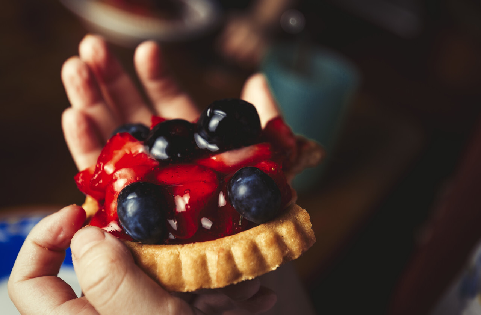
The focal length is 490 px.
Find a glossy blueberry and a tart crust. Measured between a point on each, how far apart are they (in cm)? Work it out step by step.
Glossy blueberry: at (228, 125), depth ≈ 15.2 cm
Tart crust: at (230, 249), depth ≈ 13.9 cm
Difference in the image plane ≈ 3.6 cm
Depth difference = 15.2 − 13.9 = 1.3 cm
Straight-line distance = √(difference in the image plane² + depth difference²) = √(3.6² + 1.3²) = 3.8 cm
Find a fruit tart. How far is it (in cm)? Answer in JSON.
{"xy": [204, 194], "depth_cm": 14.2}
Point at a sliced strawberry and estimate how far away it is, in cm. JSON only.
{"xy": [237, 158], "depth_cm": 15.6}
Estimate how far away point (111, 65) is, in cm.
22.5
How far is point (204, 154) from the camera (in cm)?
15.8
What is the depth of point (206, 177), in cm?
14.7
